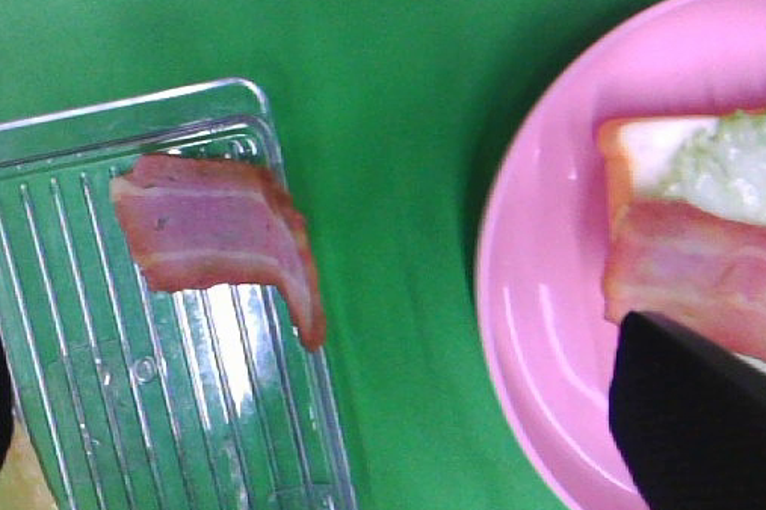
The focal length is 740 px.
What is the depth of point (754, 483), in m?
0.088
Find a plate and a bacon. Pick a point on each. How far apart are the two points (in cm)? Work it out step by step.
Plate: at (712, 49), depth ≈ 26.7 cm
Bacon: at (204, 222), depth ≈ 26.7 cm
Difference across the image ≈ 19.1 cm
Depth difference = 26.7 − 26.7 = 0.0 cm
Straight-line distance = √(difference across the image² + depth difference²) = √(19.1² + 0.0²) = 19.1 cm
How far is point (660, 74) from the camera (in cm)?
26.8
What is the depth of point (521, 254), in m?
0.272
